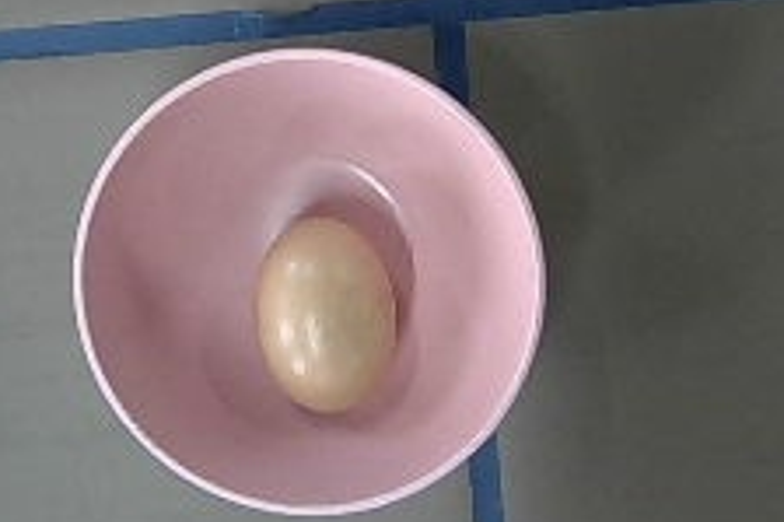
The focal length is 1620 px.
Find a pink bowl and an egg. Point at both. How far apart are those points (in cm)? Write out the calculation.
Pink bowl: at (281, 134), depth: about 49.5 cm
Egg: at (327, 320), depth: about 47.9 cm
Difference across the image: about 5.6 cm
Depth difference = 49.5 - 47.9 = 1.6 cm
Distance = sqrt(difference across the image^2 + depth difference^2) = sqrt(5.6^2 + 1.6^2) = 5.8 cm
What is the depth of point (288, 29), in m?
0.508
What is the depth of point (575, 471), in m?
0.516
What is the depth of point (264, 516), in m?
0.524
